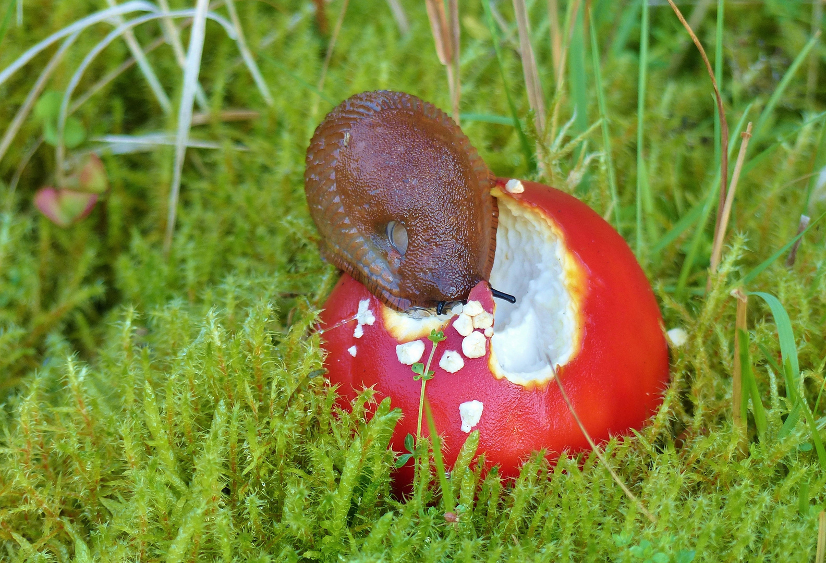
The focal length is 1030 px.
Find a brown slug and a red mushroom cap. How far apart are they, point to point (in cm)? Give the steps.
Brown slug: at (401, 200), depth: about 18.7 cm
Red mushroom cap: at (510, 376), depth: about 18.5 cm
Offset across the image: about 3.7 cm
Depth offset = 18.7 - 18.5 = 0.2 cm
Straight-line distance = sqrt(offset across the image^2 + depth offset^2) = sqrt(3.7^2 + 0.2^2) = 3.7 cm
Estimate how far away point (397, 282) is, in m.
0.190
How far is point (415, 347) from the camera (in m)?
0.186
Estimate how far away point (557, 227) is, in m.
0.198
